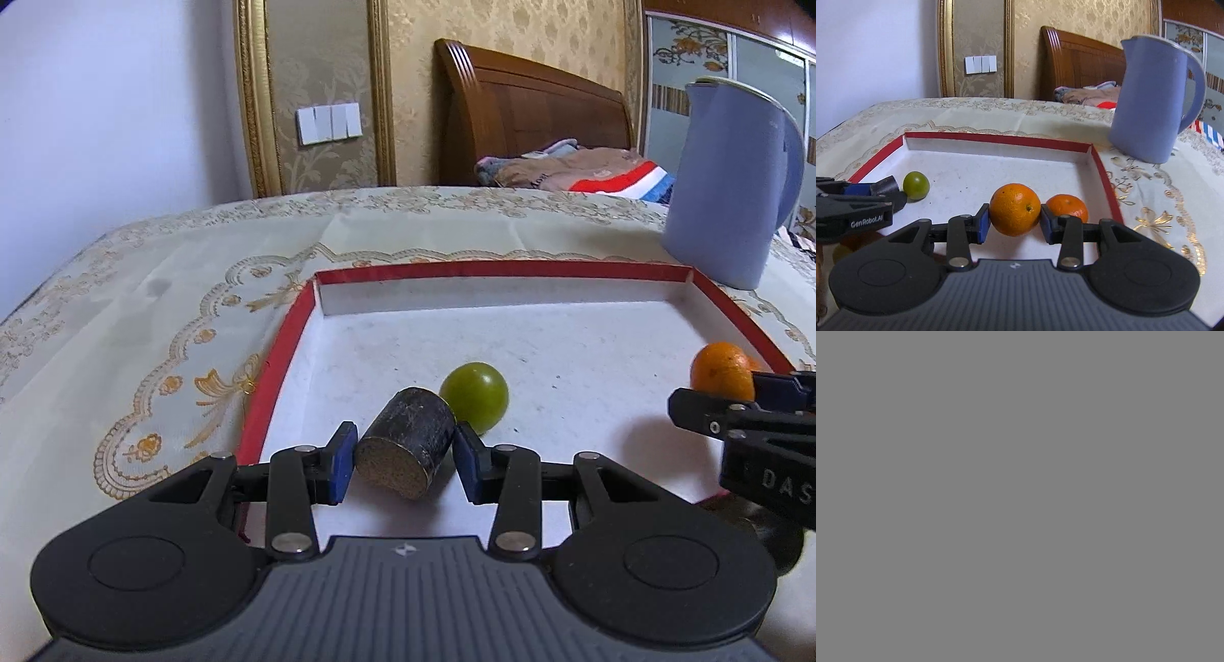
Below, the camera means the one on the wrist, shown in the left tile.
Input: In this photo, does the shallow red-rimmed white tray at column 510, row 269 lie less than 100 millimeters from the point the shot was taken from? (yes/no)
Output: No.
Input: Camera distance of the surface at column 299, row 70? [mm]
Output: The surface at column 299, row 70 sits about 688 millimeters away.
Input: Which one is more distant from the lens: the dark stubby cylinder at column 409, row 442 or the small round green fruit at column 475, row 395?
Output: Farther: the small round green fruit
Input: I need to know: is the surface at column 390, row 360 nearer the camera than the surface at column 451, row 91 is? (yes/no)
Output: Yes.
